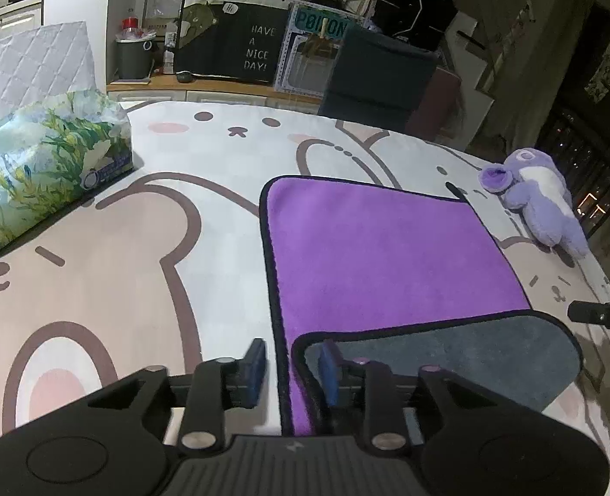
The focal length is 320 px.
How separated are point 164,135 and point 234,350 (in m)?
0.261

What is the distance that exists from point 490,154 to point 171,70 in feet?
8.307

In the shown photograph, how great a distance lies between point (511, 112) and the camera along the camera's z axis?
2356 millimetres

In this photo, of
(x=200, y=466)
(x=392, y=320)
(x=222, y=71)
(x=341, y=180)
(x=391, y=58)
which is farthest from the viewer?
(x=222, y=71)

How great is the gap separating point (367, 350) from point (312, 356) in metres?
0.034

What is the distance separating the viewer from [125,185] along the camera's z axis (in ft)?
0.838

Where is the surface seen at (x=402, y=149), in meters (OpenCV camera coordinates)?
(0.145, -0.148, 0.449)

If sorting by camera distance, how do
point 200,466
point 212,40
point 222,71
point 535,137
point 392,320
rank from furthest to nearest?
point 535,137 > point 222,71 > point 212,40 > point 392,320 > point 200,466

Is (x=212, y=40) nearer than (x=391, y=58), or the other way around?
(x=391, y=58)

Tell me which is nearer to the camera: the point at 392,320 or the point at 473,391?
the point at 473,391

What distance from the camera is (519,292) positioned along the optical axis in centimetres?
30.0

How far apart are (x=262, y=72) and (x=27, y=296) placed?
6.198ft

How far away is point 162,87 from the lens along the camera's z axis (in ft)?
5.111

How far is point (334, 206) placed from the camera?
0.298m

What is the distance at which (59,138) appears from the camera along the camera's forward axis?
0.586 ft

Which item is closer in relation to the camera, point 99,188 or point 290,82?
point 99,188

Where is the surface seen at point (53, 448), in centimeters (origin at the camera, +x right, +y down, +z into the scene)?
(-5.2, 4.0, 4.1)

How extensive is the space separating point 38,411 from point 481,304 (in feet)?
1.163

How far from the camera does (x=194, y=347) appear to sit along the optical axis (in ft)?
0.589

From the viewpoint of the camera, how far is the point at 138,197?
249mm

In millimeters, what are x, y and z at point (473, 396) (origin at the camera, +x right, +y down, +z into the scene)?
(48, 40, 74)

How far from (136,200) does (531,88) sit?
3160 millimetres

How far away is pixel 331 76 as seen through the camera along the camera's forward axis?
938 millimetres
